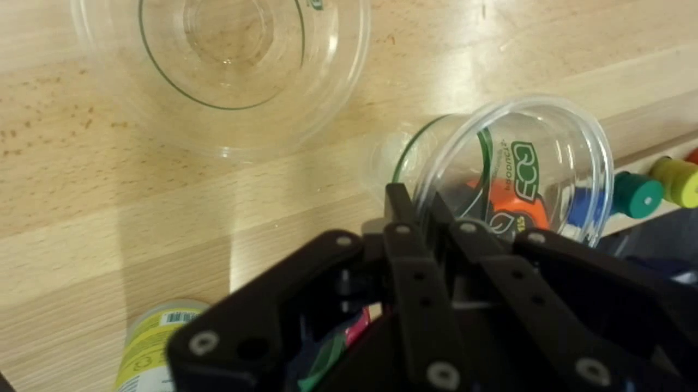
The spot at pixel 197,242 vs the spot at pixel 366,361, which is nearer the lens?
Options: the spot at pixel 197,242 | the spot at pixel 366,361
the spot at pixel 366,361
The spot at pixel 621,126 vs the spot at pixel 32,336, which is nearer the lens?
Options: the spot at pixel 32,336 | the spot at pixel 621,126
the spot at pixel 32,336
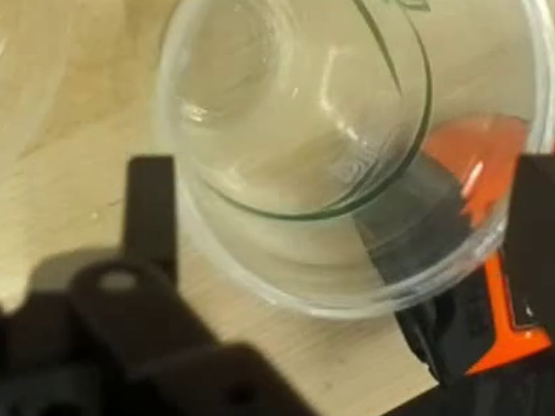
The spot at pixel 400,353 vs the spot at pixel 214,154, which is nearer the lens?
Options: the spot at pixel 400,353 | the spot at pixel 214,154
the spot at pixel 214,154
The spot at pixel 114,69 vs the spot at pixel 396,400, which is nearer the lens?
Options: the spot at pixel 396,400 | the spot at pixel 114,69
the spot at pixel 114,69
